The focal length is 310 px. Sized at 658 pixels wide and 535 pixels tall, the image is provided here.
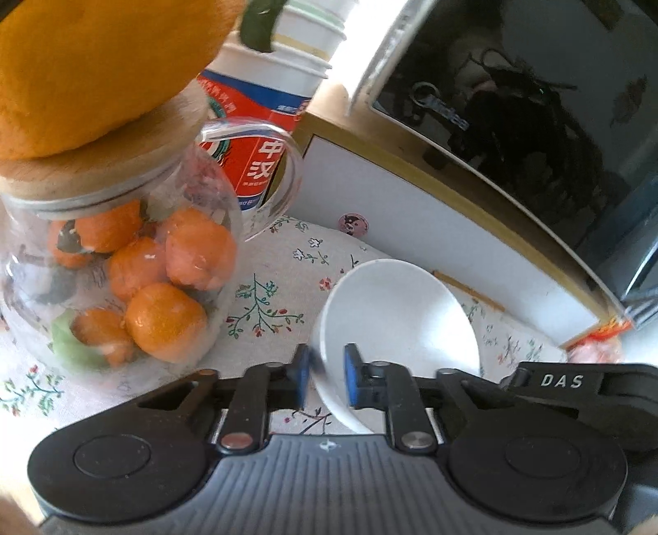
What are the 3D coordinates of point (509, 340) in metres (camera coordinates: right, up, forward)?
(0.196, -0.066, 0.282)

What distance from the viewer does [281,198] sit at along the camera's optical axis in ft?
0.559

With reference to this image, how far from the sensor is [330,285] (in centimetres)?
22.2

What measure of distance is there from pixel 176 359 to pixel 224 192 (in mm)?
81

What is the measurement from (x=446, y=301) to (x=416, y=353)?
38 mm

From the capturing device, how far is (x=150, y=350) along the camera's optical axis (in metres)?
0.119

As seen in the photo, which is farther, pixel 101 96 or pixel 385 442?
pixel 385 442

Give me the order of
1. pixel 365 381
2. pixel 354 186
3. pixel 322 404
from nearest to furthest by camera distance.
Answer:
pixel 365 381 → pixel 322 404 → pixel 354 186

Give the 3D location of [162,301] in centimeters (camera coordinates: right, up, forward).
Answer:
(-6.9, -0.9, 11.6)

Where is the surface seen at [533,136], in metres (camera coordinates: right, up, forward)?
(0.128, 0.088, 0.142)

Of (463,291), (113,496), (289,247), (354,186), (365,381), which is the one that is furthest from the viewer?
(463,291)

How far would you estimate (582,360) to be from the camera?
1.396 ft

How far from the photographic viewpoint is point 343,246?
9.53 inches

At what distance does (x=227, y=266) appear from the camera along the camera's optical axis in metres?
0.132

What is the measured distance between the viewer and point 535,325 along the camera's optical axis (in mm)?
334

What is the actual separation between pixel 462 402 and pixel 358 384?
3.7 cm

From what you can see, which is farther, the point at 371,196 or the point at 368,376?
the point at 371,196

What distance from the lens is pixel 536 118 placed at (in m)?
0.133

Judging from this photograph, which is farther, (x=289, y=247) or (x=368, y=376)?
(x=289, y=247)

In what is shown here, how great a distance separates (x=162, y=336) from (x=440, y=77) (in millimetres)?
189

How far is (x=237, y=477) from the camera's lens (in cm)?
4.7

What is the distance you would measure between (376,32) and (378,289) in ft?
0.518

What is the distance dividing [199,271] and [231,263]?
1.7cm
